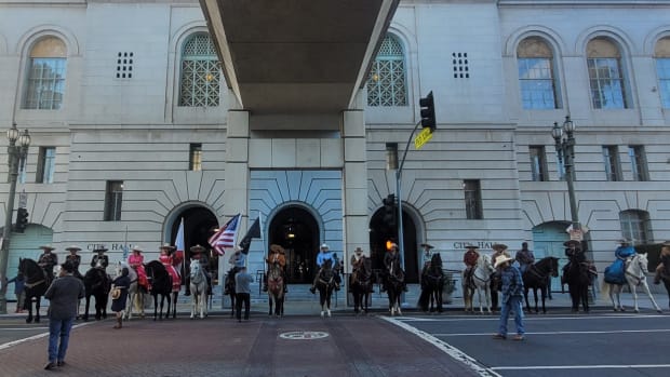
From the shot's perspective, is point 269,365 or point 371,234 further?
point 371,234

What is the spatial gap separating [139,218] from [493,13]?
25023 mm

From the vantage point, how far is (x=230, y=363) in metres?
7.79

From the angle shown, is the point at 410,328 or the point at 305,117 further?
the point at 305,117

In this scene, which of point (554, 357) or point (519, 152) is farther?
point (519, 152)

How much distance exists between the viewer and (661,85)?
97.2ft

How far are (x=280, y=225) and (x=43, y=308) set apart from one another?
14301mm

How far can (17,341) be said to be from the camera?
10547 millimetres

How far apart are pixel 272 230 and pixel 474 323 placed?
714 inches

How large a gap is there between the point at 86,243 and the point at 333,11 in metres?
20.2

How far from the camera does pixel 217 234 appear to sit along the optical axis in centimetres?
1686

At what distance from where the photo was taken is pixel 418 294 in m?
24.3

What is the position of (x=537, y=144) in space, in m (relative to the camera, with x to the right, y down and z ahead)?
(12.82, -2.80, 28.23)

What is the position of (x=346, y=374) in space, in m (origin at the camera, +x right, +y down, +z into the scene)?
(0.18, 2.92, 7.02)

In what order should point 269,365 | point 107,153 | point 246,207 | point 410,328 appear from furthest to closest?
point 107,153
point 246,207
point 410,328
point 269,365

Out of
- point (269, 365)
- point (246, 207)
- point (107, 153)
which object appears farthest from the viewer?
point (107, 153)

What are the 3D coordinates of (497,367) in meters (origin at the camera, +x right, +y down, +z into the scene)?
(2.66, 2.94, 7.31)

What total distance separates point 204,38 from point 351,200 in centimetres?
1627

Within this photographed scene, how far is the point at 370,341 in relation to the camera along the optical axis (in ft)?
31.9

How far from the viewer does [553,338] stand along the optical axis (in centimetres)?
1009

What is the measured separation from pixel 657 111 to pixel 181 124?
30192 millimetres

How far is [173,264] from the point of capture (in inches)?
669

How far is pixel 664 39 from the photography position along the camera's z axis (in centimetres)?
3017
